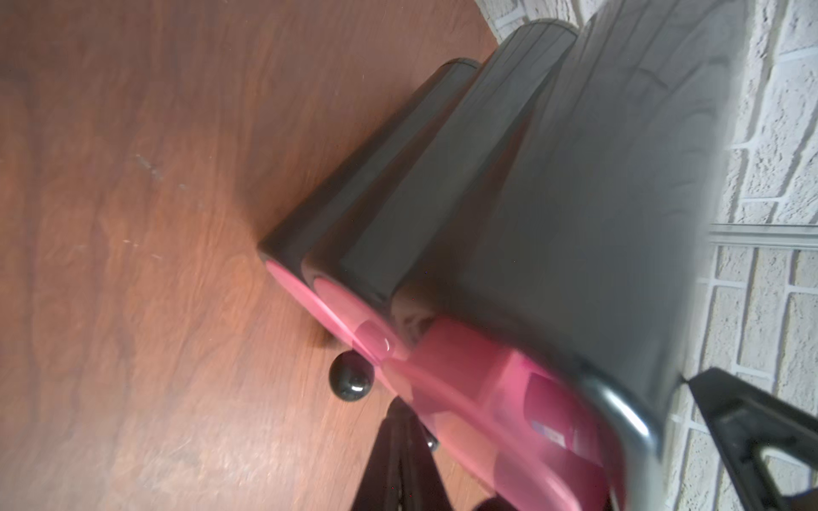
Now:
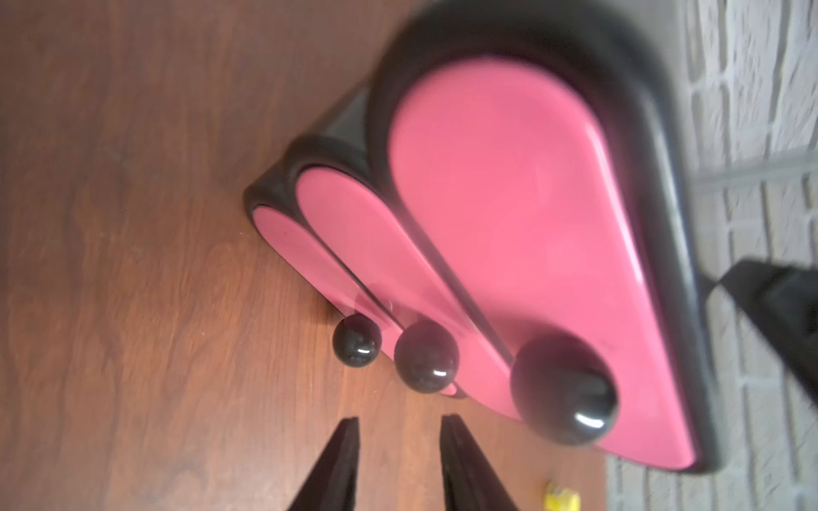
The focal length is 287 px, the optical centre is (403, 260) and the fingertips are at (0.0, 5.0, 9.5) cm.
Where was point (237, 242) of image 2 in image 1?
[252, 255]
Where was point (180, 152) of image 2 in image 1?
[208, 162]
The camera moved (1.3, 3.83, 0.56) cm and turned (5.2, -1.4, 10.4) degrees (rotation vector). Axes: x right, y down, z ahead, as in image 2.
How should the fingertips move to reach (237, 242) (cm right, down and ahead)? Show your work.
In image 1: (252, 255)
Lens distortion: small
With the camera's turn undone = (252, 255) rotated by (-5.2, 1.4, -10.4) degrees = (264, 307)
Disparity in y = 307 - 242 = 65 px
Pixels from centre = 307 - 260 = 47 px
Depth = (focal length · move down - pixels from centre · move ahead) / disparity = (287 · 3.83 - 47 · 0.56) / 65 = (1099.21 - 26.32) / 65 = 1072.89 / 65 = 16.5 cm
Right of the camera = (x - centre x) · depth / focal length = (237 - 403) · 16.5 / 287 = -9.5 cm
Down from the camera = (y - centre y) · depth / focal length = (242 - 260) · 16.5 / 287 = -1.0 cm
From the fingertips = (right, down, depth) - fingertips = (-9.5, -1.0, 16.5) - (0.0, 5.0, 9.5) = (-9.5, -6.0, 7.0) cm
Between the fingers? no
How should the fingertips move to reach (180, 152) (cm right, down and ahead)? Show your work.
In image 1: (208, 162)
Lens distortion: small
With the camera's turn undone = (208, 162) rotated by (-5.2, 1.4, -10.4) degrees = (210, 226)
Disparity in y = 226 - 152 = 74 px
Pixels from centre = 226 - 260 = -34 px
Depth = (focal length · move down - pixels from centre · move ahead) / disparity = (287 · 3.83 - (-34) · 0.56) / 74 = (1099.21 - (-19.04)) / 74 = 1118.25 / 74 = 15.1 cm
Right of the camera ≈ -11.8 cm
Down from the camera ≈ -5.4 cm
From the fingertips = (right, down, depth) - fingertips = (-11.8, -5.4, 15.1) - (0.0, 5.0, 9.5) = (-11.8, -10.4, 5.6) cm
Between the fingers? no
